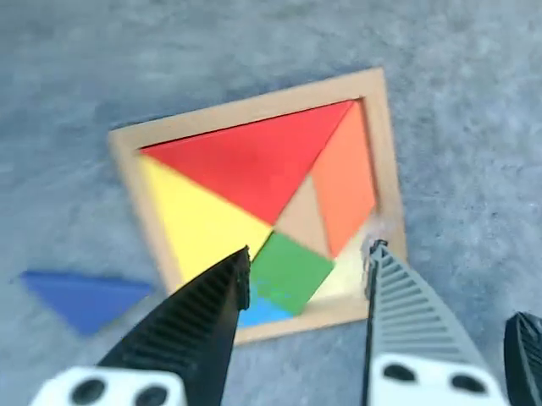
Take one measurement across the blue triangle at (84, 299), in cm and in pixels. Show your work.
Real span ≈ 3.3 cm
Edge pixels: (82, 334), (87, 273)
Span in the image = √((87 - 82)² + (334 - 273)²) = 61 px
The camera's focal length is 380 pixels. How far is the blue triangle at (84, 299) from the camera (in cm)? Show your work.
Distance from the camera = focal length · real span / span in the image = 380 · 3.3 / 61 = 20.6 cm
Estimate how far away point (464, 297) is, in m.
0.204
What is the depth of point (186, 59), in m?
0.165
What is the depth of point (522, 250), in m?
0.196
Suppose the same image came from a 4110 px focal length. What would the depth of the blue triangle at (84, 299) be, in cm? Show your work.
Distance from the camera = focal length · real span / span in the image = 4110 · 3.3 / 61 = 222.3 cm
